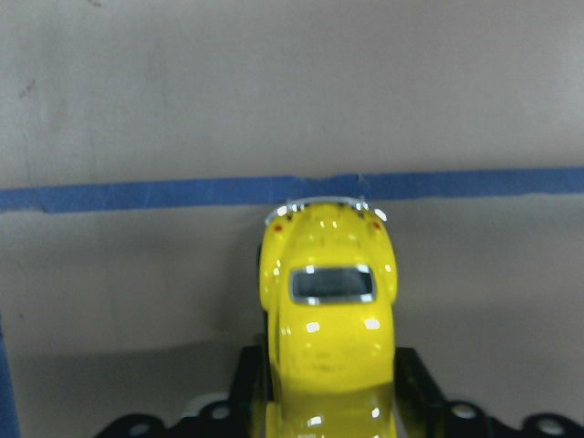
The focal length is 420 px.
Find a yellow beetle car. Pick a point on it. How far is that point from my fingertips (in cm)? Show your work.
Where the fingertips would meet: at (327, 372), depth ≈ 16.0 cm
Yellow beetle car: at (327, 259), depth ≈ 13.0 cm
Ahead = object depth - fingertip depth = 13.0 - 16.0 = -3.0 cm
Right of the fingertips ≈ -0.2 cm
Down from the fingertips ≈ -4.5 cm
Distance = √(ahead² + right² + down²) = √((-3.0)² + (-0.2)² + (-4.5)²) = 5.4 cm
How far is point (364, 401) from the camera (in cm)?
12.8
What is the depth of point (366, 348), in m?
0.128
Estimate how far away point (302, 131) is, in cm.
15.5
